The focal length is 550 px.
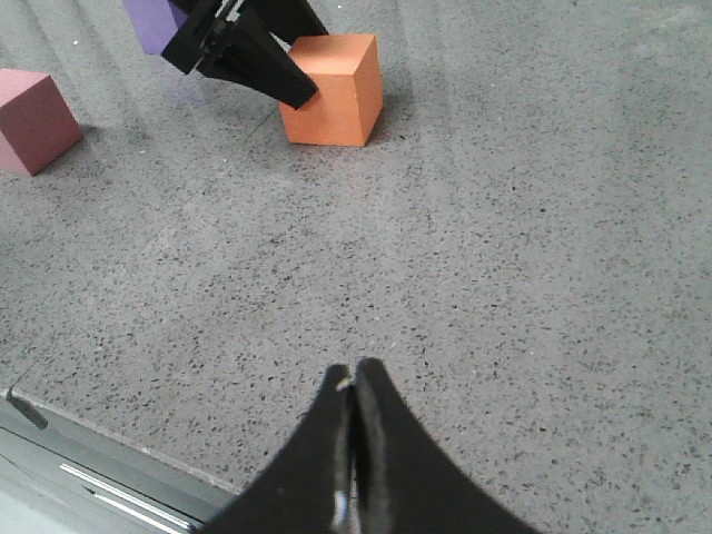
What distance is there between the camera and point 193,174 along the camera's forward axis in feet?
1.37

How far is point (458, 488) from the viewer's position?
0.228ft

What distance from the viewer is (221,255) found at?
350 mm

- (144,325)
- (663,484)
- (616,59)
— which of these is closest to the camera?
(663,484)

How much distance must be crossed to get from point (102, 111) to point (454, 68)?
0.32m

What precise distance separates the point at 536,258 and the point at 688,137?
0.15m

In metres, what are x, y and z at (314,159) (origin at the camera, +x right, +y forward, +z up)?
(-0.029, 0.410, 0.071)

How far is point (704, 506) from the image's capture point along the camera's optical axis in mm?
211

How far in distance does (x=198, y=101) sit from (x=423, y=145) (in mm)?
221

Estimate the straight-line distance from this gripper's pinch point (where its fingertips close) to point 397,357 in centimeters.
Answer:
16.3

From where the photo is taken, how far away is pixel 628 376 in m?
0.25

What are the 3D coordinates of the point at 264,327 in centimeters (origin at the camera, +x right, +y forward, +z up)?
(-4.9, 30.3, -4.1)

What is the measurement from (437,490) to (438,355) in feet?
0.69

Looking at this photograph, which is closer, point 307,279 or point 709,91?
point 307,279

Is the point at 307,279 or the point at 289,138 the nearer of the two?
the point at 307,279

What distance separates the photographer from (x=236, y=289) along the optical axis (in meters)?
0.33

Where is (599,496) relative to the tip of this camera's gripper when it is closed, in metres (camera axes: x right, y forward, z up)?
(0.095, 0.103, -0.064)

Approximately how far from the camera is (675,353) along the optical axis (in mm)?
258

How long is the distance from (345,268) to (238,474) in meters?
0.13

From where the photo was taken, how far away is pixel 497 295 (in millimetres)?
296

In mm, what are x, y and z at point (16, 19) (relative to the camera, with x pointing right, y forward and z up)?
(-441, 723, 308)

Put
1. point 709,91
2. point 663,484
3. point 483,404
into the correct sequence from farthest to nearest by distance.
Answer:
point 709,91 > point 483,404 > point 663,484

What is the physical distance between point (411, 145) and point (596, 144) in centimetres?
12.7

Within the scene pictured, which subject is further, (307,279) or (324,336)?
(307,279)

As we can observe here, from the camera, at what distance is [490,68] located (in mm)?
468

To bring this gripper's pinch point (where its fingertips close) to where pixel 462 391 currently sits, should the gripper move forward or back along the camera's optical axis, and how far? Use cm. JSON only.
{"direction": "forward", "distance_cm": 14.3}

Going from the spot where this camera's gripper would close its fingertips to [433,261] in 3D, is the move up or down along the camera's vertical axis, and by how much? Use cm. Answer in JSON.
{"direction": "up", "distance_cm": 2.7}
